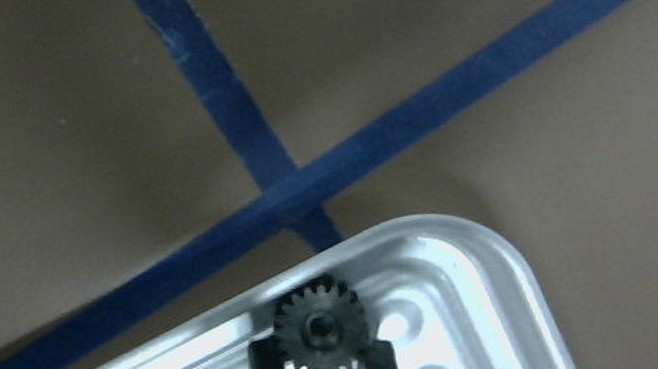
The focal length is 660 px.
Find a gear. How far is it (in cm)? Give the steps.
Location: (320, 319)
Edge pixels: (282, 351), (361, 307)
Apparent span = √((361 - 282)² + (351 - 307)²) = 90 px
Actual span ≈ 2.1 cm
Distance from the camera = focal length · actual span / apparent span = 660 · 2.1 / 90 = 15.4 cm
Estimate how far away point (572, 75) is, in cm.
15.3
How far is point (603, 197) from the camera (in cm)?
16.0
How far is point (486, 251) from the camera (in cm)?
15.9
